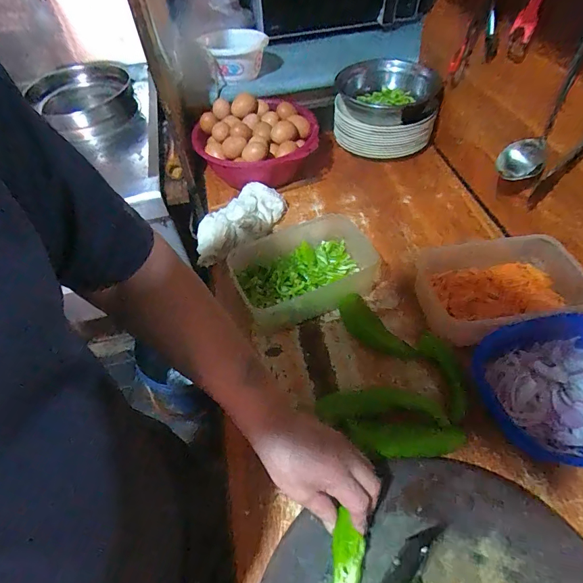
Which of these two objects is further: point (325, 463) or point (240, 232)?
point (240, 232)

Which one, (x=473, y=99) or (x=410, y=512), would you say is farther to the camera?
(x=473, y=99)

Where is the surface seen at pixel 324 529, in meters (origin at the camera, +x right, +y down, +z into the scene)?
(0.034, 0.242, 0.384)

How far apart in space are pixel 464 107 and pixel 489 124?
0.200ft

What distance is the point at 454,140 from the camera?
0.845 meters

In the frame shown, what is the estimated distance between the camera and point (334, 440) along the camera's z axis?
381 millimetres

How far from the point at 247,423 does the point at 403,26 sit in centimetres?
90.2

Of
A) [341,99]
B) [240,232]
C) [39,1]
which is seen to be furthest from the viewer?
[39,1]

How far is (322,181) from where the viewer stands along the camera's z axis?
80.8cm

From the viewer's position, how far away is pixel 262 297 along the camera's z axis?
59.7cm

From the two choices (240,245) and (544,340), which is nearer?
(544,340)

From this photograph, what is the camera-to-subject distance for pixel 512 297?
57.0cm

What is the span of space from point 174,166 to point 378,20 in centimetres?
58.0

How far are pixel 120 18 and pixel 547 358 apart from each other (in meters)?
1.400

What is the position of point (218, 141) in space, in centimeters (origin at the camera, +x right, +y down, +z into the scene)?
(-15.7, -32.1, 80.7)

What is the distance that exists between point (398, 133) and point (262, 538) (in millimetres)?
752

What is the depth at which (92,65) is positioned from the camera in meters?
1.191

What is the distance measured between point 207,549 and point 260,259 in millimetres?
415

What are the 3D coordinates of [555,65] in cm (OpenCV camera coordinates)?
(37.9, -32.5, 54.2)

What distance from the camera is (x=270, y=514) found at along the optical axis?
442mm

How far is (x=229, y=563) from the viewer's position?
1.519 feet

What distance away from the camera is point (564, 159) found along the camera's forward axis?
523mm

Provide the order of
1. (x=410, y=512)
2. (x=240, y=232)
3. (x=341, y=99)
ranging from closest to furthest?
(x=410, y=512)
(x=240, y=232)
(x=341, y=99)
